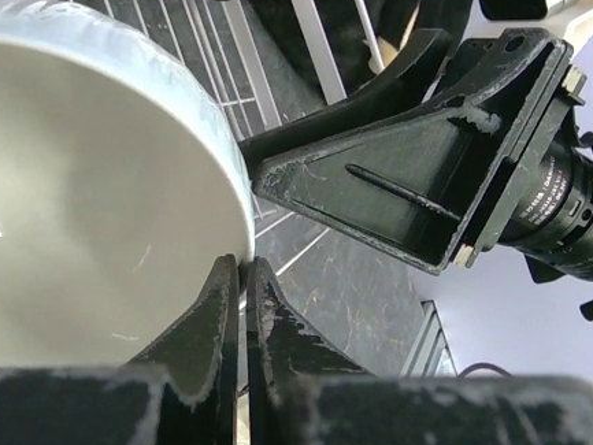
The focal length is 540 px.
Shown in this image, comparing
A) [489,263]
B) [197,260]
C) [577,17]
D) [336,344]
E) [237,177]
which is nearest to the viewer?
[237,177]

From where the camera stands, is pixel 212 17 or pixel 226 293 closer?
pixel 226 293

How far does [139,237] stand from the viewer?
17.4 cm

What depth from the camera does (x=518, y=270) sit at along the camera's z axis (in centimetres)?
77.8

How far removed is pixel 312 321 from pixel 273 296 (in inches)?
15.24

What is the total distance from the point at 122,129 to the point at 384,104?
0.438 feet

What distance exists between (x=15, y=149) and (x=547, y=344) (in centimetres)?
80.1

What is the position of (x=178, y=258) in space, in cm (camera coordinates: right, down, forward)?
(-3.8, 1.1, 17.0)

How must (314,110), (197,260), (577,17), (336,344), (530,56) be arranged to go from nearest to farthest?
(197,260)
(530,56)
(577,17)
(336,344)
(314,110)

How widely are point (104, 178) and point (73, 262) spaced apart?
0.102 feet

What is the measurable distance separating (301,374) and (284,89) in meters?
0.509

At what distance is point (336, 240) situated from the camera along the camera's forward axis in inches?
22.81

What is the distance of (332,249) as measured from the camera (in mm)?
566

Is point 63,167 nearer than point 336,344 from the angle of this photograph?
Yes

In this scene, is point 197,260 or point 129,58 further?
point 197,260

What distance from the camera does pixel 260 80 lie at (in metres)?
0.392

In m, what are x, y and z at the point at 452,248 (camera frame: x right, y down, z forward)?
(0.060, 0.010, 0.213)

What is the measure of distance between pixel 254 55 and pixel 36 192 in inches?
10.02

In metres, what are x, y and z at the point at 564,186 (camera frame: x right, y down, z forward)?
(0.118, -0.016, 0.244)

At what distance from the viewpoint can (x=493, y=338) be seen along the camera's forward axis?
2.708 ft

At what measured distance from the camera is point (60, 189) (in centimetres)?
17.1

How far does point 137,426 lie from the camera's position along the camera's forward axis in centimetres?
3.2

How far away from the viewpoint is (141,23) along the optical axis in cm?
36.9
